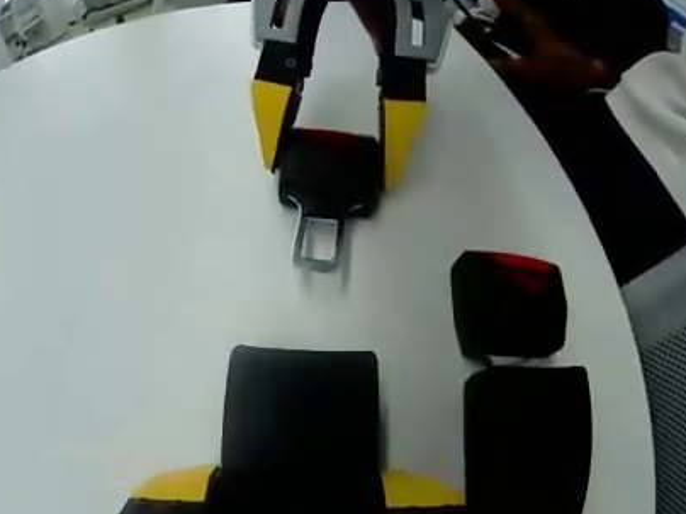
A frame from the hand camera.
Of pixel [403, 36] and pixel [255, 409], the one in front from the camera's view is pixel [255, 409].
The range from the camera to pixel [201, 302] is 6.1 in.
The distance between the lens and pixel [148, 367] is 5.3 in.
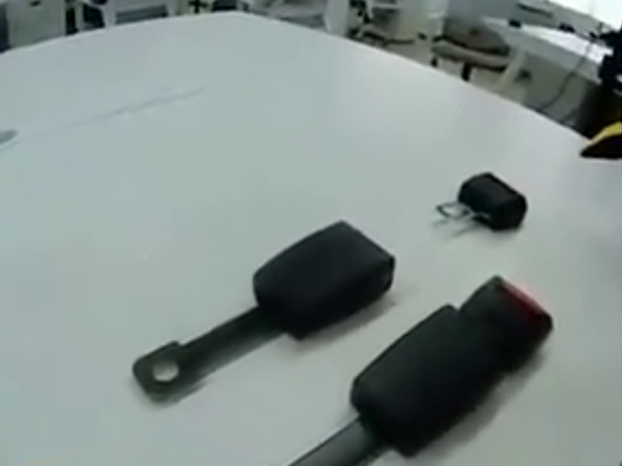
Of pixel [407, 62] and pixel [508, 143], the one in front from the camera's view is pixel [508, 143].
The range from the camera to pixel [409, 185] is 15.7 in.
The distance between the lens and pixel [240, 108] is 19.7 in.
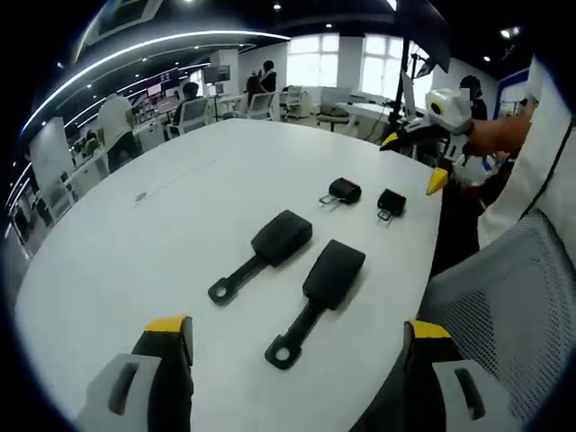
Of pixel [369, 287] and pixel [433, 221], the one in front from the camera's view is pixel [369, 287].
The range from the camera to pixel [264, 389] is 5.1 in.
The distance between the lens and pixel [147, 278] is 7.8 in.
